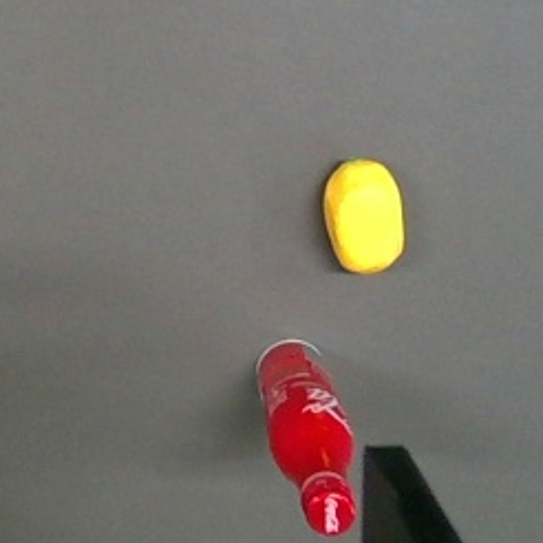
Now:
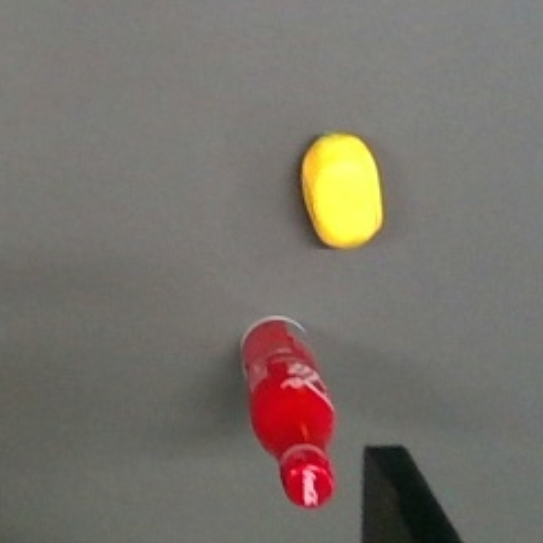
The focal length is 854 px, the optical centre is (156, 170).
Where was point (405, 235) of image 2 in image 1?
[426, 261]
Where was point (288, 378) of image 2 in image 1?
[307, 403]
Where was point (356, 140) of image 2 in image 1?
[380, 166]
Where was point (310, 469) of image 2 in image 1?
[332, 497]
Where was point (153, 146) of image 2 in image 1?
[176, 166]
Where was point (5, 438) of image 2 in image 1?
[17, 453]
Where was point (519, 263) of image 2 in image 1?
[537, 294]
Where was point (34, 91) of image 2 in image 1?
[59, 107]
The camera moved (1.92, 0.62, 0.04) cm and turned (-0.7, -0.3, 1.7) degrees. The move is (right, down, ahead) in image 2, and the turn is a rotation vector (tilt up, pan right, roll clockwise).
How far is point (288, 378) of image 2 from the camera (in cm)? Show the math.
In image 1: (307, 403)
Lens distortion: small
Without the rotation = (307, 403) rotated by (0.7, 0.3, -1.7) degrees = (318, 387)
Shift in x = 318 - 288 = 30 px
Pixels from centre = 318 - 156 = 162 px
Depth = (focal length * move right - pixels from centre * move ahead) / shift = (854 * 1.92 - 162 * 0.04) / 30 = (1639.68 - 6.48) / 30 = 1633.2 / 30 = 54.4 cm
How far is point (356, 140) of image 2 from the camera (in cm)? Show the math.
In image 1: (380, 166)
Lens distortion: small
Without the rotation = (380, 166) rotated by (0.7, 0.3, -1.7) degrees = (384, 149)
Shift in x = 384 - 356 = 28 px
Pixels from centre = 384 - 156 = 228 px
Depth = (focal length * move right - pixels from centre * move ahead) / shift = (854 * 1.92 - 228 * 0.04) / 28 = (1639.68 - 9.12) / 28 = 1630.56 / 28 = 58.2 cm
